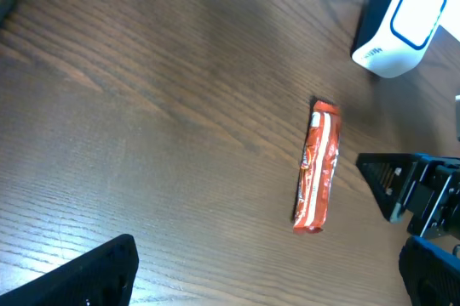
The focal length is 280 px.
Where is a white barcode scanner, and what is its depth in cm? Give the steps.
Location: (399, 21)
Endpoints: (362, 20), (429, 44)
Span in pixels = √((429 - 362)² + (44 - 20)²) = 71 px
Real span ≈ 9.8 cm
Depth = focal length × real span / span in pixels = 280 × 9.8 / 71 = 38.6 cm
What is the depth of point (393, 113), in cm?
44.5
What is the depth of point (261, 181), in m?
0.35
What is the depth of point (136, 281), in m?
0.29
